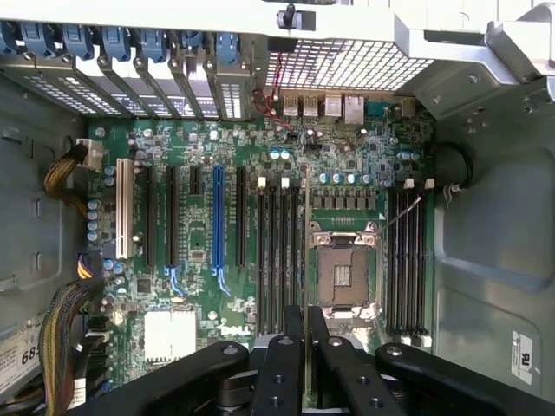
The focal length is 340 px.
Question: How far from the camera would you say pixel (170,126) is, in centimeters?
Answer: I'd estimate 30.8 centimeters.

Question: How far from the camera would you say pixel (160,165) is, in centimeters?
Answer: I'd estimate 30.7 centimeters.

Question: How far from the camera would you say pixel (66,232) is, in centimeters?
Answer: I'd estimate 27.8 centimeters.

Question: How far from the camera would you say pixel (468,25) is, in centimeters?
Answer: I'd estimate 35.3 centimeters.

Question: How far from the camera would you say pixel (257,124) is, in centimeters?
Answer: I'd estimate 31.5 centimeters.

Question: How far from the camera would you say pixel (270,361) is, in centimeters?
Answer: I'd estimate 9.3 centimeters.

